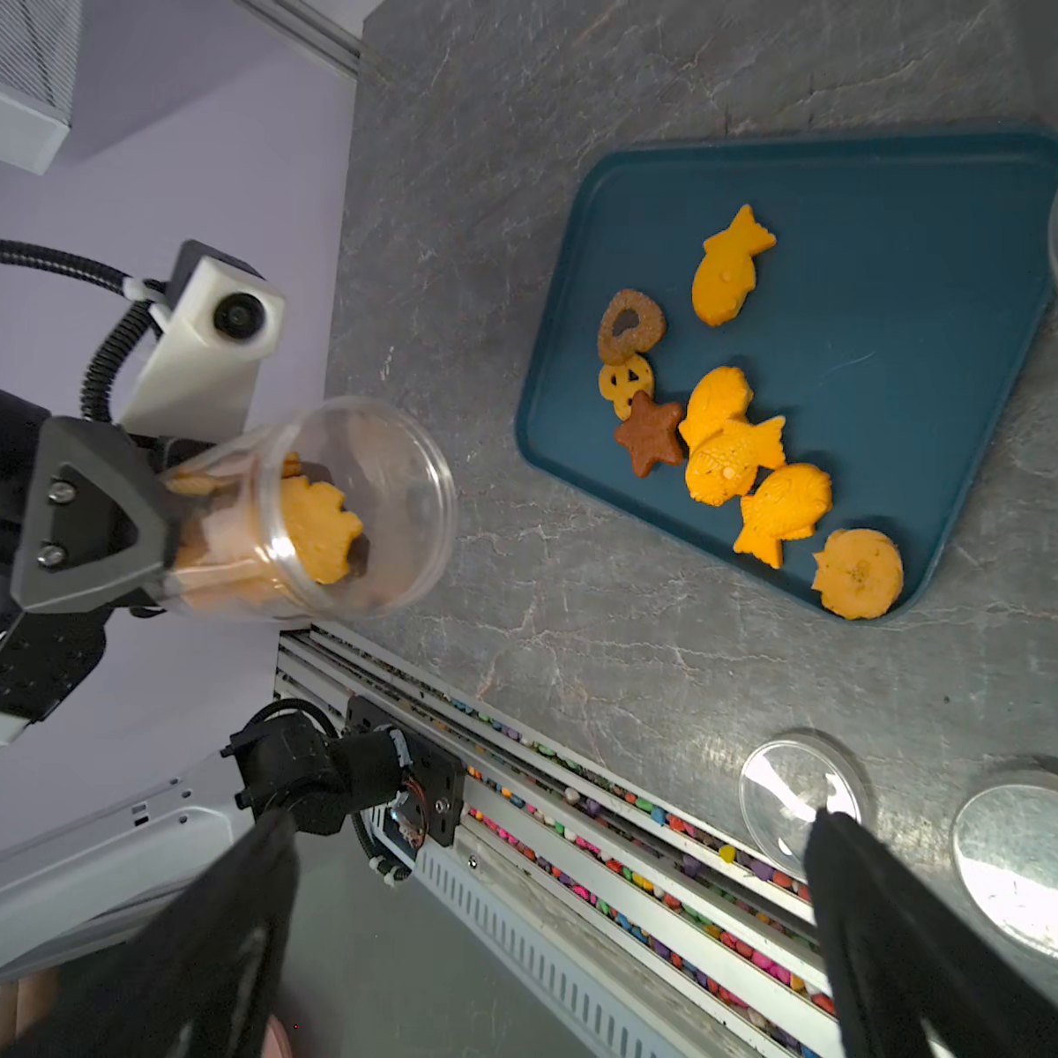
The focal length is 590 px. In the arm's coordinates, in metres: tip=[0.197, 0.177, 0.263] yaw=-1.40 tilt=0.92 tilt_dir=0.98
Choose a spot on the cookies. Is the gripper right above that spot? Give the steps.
Cookies: pixel (733, 460)
Where the gripper would land: (933, 684)
Offset right in the picture ≈ -0.085 m
Offset up in the picture ≈ 0.109 m
Picture right, in the arm's axes = (cos(yaw), sin(yaw)) = (cos(-1.40), sin(-1.40)) = (0.170, -0.985)
Picture up, in the arm's axes = (-sin(yaw), cos(yaw)) = (0.985, 0.170)
Move = offset right × picture right + offset up × picture up = -0.085 × (0.170, -0.985) + 0.109 × (0.985, 0.170) = (0.093, 0.102) m
Target = tip + move = (0.197, 0.177) + (0.093, 0.102) = (0.290, 0.279) m
Distance to move = √(0.093² + 0.102²) = 0.138 m
Lined up (within 0.02 m)? 0.138 ≥ 0.02, so no
